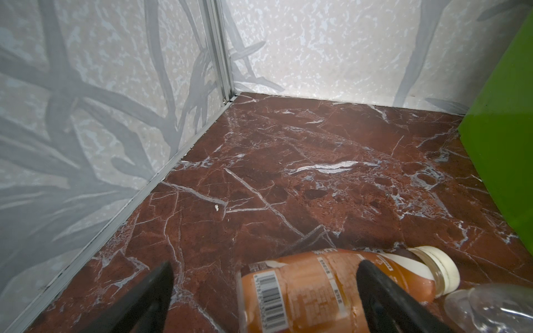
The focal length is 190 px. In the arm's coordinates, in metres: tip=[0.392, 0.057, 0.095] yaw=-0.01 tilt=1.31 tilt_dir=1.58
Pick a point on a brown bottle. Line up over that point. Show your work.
Brown bottle: at (297, 293)
Spot straight below the gripper: (266, 289)
Error right in the picture ≈ 0.017 m
Error up in the picture ≈ -0.002 m
Picture right, in the arm's axes = (cos(yaw), sin(yaw)) = (cos(-0.01), sin(-0.01)) = (1.000, -0.010)
Picture up, in the arm's axes = (-sin(yaw), cos(yaw)) = (0.010, 1.000)
Move = error right × picture right + error up × picture up = 0.017 × (1.000, -0.010) + (-0.002) × (0.010, 1.000) = (0.017, -0.002) m
Target = tip + move = (0.392, 0.057) + (0.017, -0.002) = (0.409, 0.055) m
Distance to move = √(0.017² + (-0.002)²) = 0.017 m
Lined up before moving (within 0.02 m)? 0.017 < 0.02, so yes
